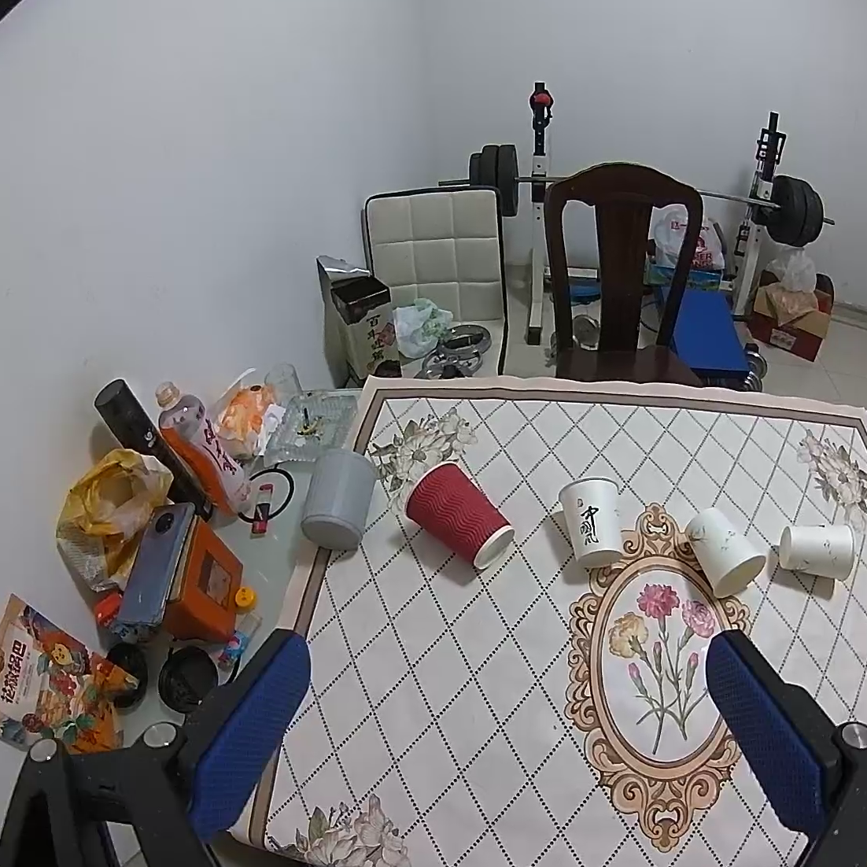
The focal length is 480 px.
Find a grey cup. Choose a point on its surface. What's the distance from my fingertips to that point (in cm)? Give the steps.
Where the fingertips would meet: at (503, 616), depth ~ 13.1 cm
Grey cup: at (341, 499), depth ~ 54.9 cm
Ahead = object depth - fingertip depth = 54.9 - 13.1 = 41.8 cm
Right of the fingertips ~ -19.2 cm
Down from the fingertips ~ -2.5 cm
Distance = sqrt(ahead**2 + right**2 + down**2) = sqrt(41.8**2 + (-19.2)**2 + (-2.5)**2) = 46.1 cm
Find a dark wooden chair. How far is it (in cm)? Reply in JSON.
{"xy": [620, 272], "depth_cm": 117.9}
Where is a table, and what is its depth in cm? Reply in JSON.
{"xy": [470, 745], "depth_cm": 43.9}
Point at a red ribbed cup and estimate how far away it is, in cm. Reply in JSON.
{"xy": [459, 514], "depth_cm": 53.2}
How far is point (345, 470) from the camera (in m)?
0.570
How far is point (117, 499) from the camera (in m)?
0.457
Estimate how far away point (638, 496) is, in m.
0.619
